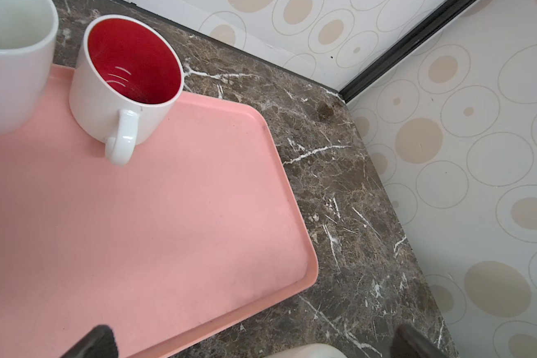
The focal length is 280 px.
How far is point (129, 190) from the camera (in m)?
0.272
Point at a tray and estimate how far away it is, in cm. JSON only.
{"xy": [34, 242], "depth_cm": 21.0}
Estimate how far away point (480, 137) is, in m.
0.587
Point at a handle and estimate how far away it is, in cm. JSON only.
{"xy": [119, 144], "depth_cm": 22.8}
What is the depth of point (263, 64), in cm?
55.0
